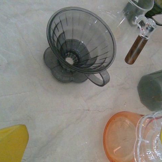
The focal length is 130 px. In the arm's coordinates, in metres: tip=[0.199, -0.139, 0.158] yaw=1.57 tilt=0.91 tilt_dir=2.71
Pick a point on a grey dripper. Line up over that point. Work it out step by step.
Grey dripper: at (79, 43)
Going straight down, the gripper lands at: (51, 130)
Offset right in the picture: about 0.028 m
Offset up in the picture: about 0.147 m
Picture right, in the arm's axes = (cos(yaw), sin(yaw)) = (cos(1.57), sin(1.57)) = (0.001, 1.000)
Picture up, in the arm's axes = (-sin(yaw), cos(yaw)) = (-1.000, 0.001)
Move = offset right * picture right + offset up * picture up = 0.028 * (0.001, 1.000) + 0.147 * (-1.000, 0.001) = (-0.147, 0.028) m
Target = tip + move = (0.199, -0.139) + (-0.147, 0.028) = (0.052, -0.111) m
Distance to move = sqrt((-0.147)^2 + 0.028^2) = 0.150 m
Lined up before moving (within 0.02 m)? 0.150 >= 0.02, so no
